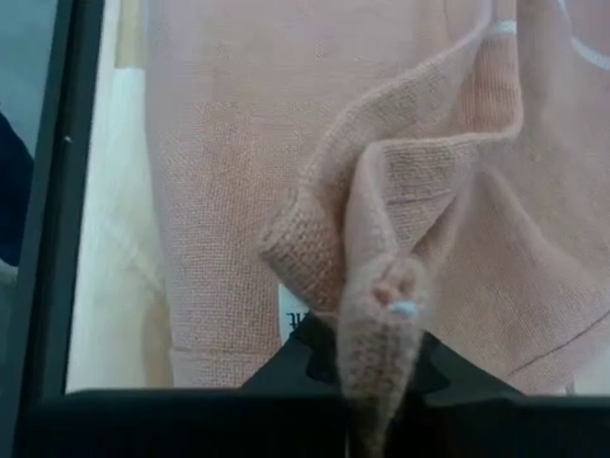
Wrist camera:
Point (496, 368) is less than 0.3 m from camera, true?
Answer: yes
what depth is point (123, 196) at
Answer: About 16.2 cm.
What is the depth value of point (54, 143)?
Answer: It's about 16.7 cm away.
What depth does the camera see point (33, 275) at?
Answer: Depth: 14.9 cm.
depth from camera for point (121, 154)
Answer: 16.8 cm, roughly.
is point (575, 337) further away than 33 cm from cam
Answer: no
